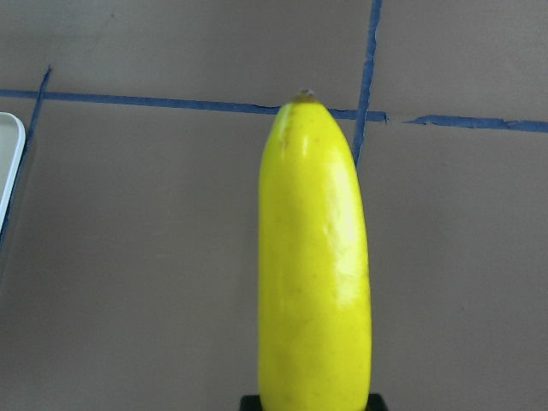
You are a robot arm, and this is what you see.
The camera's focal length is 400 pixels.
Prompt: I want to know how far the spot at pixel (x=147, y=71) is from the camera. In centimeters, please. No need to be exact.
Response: 46

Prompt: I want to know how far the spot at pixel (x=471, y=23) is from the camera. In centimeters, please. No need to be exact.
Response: 38

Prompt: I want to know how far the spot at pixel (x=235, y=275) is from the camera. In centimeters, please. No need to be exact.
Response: 39

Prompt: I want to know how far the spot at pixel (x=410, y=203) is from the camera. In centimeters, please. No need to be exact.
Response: 36

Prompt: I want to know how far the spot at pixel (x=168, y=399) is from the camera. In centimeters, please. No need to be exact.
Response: 38

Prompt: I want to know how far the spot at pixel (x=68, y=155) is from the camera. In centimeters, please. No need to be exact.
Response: 47

